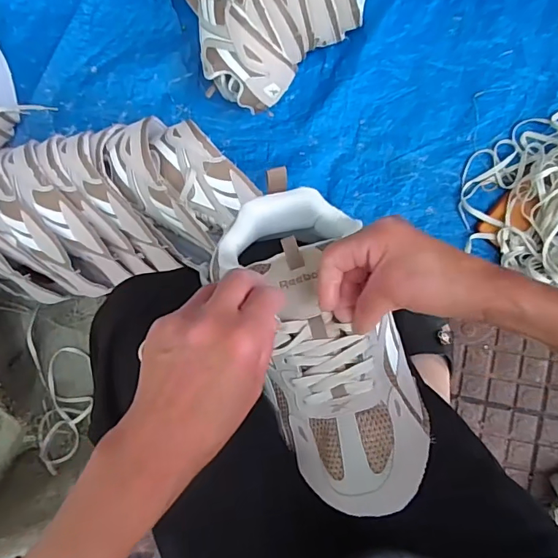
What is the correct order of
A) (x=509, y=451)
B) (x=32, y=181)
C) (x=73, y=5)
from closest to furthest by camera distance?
(x=32, y=181) → (x=509, y=451) → (x=73, y=5)

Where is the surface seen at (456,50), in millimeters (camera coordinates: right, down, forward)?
(281, -361, 738)

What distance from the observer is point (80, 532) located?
21.7cm

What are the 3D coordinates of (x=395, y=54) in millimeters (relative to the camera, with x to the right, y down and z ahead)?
(186, -357, 741)

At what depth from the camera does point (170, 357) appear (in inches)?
9.57

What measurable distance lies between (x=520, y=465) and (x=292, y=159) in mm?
580

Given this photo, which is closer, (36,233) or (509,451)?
(36,233)

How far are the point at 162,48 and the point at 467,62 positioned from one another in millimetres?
491

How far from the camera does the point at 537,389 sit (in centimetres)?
69.6

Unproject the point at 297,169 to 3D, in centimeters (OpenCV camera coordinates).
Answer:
(2.9, -17.1, 72.9)

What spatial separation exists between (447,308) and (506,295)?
0.110ft

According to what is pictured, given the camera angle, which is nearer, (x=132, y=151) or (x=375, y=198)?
(x=132, y=151)

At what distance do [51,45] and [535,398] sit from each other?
0.961 meters

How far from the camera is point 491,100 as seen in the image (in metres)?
0.722

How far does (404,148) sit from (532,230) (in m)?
0.224

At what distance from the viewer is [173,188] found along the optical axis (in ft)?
1.998

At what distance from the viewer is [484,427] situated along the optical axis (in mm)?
702

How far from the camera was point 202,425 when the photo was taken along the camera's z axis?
23.6 cm

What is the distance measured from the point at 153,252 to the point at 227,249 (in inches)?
12.12

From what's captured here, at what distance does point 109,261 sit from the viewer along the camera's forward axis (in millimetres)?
643

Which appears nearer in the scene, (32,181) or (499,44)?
(32,181)

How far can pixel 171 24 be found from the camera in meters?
0.769

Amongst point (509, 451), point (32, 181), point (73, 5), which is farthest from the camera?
point (73, 5)
